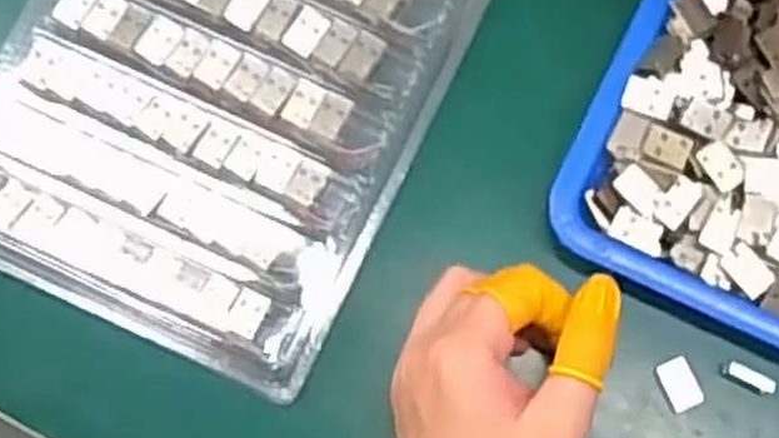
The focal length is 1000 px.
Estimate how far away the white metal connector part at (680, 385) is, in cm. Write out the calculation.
Opposite edges: (667, 360), (691, 410)
Actual span ≈ 2.2 cm
Span in the image = √((691 - 667)² + (410 - 360)²) = 55 px
Depth = focal length · actual span / span in the image = 1000 · 2.2 / 55 = 40.0 cm
